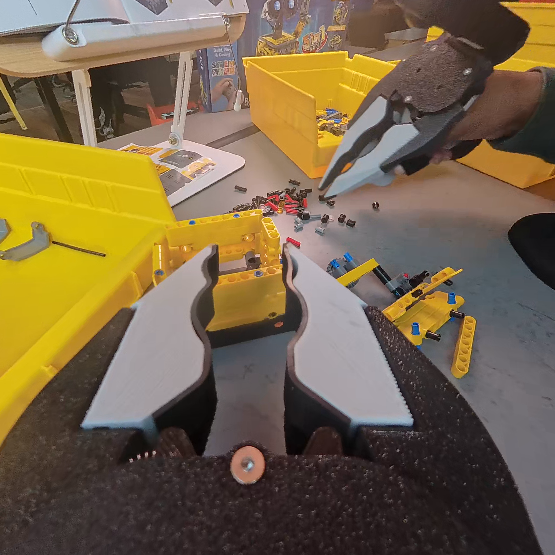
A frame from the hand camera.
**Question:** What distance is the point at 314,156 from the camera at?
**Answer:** ~380 mm

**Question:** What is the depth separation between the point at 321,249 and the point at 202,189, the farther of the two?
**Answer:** ~79 mm

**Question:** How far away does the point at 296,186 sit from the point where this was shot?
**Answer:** ~400 mm

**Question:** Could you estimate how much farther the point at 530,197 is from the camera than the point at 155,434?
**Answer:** ~338 mm

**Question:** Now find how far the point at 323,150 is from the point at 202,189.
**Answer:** ~163 mm

